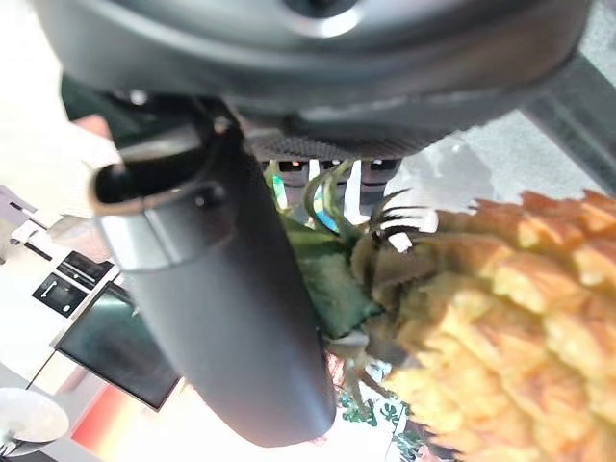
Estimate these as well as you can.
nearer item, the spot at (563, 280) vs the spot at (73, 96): The spot at (73, 96)
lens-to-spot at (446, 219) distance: 10 centimetres
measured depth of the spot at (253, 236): 6 centimetres
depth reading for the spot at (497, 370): 8 centimetres
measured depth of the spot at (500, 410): 9 centimetres
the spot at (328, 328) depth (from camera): 10 centimetres
